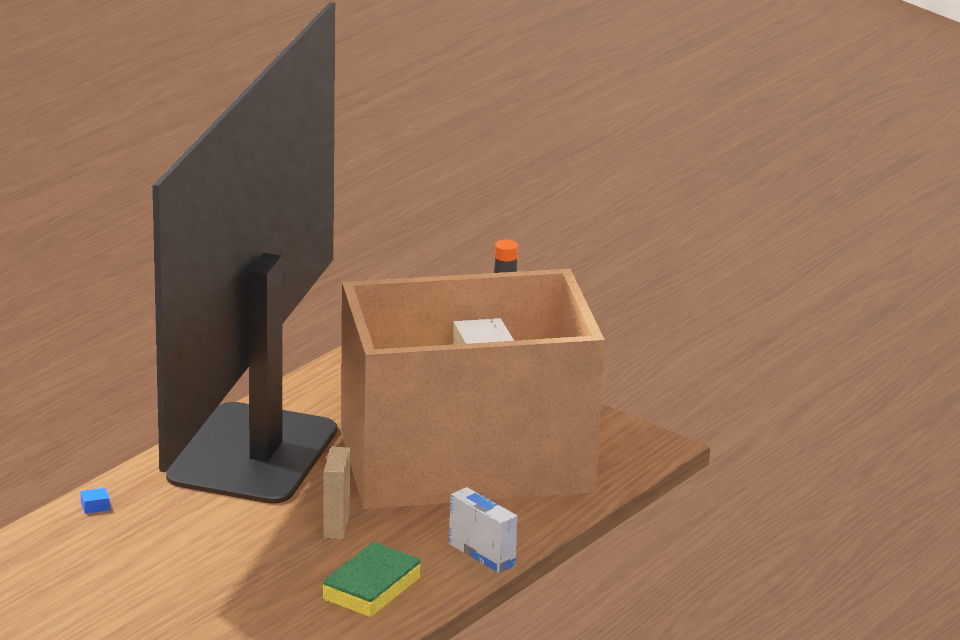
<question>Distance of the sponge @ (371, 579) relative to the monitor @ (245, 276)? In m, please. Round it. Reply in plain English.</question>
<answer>About 0.4 meters apart.</answer>
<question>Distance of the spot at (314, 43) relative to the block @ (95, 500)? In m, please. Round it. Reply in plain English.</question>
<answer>About 0.6 meters apart.</answer>
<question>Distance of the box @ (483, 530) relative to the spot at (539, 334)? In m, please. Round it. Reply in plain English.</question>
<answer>About 0.4 meters apart.</answer>
